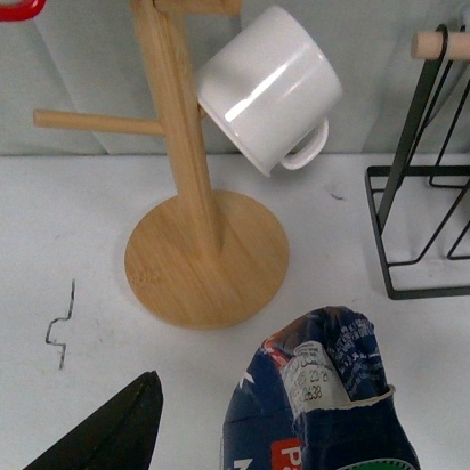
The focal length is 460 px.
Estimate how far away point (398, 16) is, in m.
0.292
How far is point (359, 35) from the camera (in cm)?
30.2
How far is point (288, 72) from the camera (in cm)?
24.2
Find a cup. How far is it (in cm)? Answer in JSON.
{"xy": [268, 88], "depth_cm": 24.2}
